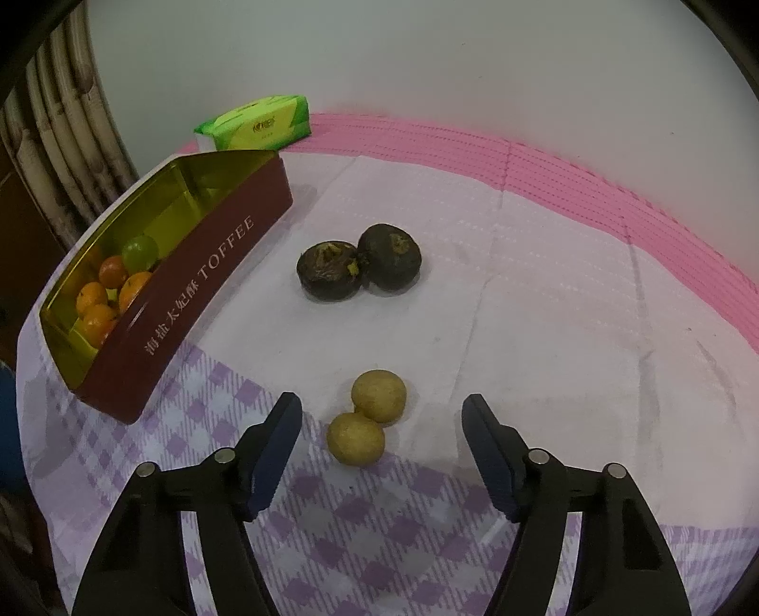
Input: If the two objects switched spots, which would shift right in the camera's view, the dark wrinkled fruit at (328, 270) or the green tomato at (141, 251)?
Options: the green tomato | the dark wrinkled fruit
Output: the green tomato
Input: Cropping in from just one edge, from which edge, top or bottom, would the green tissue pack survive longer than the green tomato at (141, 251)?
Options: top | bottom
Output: bottom
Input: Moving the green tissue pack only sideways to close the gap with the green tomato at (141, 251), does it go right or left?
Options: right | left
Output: left
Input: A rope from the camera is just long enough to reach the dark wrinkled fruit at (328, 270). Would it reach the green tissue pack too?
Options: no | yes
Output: no
